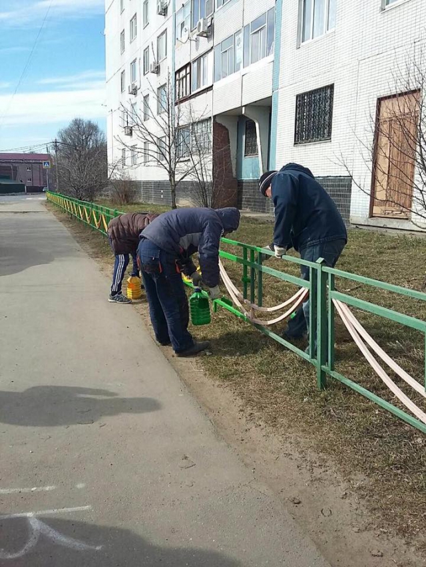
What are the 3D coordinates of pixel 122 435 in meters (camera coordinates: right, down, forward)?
(-0.60, 1.01, 3.34)

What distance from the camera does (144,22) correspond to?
32312 mm

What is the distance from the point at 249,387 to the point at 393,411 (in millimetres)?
1314

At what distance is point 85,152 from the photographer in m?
31.3

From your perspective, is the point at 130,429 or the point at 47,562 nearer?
the point at 47,562

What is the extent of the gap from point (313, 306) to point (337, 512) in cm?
167

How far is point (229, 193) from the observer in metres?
22.1

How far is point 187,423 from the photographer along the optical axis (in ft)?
11.5

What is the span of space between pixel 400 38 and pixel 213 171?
11765 millimetres

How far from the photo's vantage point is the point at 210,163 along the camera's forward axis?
74.5 feet

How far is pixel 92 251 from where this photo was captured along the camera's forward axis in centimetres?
1231

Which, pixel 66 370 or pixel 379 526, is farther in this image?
pixel 66 370

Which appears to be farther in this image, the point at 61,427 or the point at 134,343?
the point at 134,343

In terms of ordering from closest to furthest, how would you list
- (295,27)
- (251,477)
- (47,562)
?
(47,562)
(251,477)
(295,27)

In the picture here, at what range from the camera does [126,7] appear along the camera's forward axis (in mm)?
35844

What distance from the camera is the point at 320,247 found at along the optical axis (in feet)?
14.2

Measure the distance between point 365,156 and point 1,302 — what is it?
30.3 ft

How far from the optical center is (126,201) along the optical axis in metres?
31.0

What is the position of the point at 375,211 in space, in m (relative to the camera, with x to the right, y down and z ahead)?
(4.06, -1.80, 12.59)

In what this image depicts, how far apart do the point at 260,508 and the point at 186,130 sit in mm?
23311

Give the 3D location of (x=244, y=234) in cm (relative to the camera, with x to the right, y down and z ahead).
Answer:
(81, -127, 1296)

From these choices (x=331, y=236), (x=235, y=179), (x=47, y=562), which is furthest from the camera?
(x=235, y=179)

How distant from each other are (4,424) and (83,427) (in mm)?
558
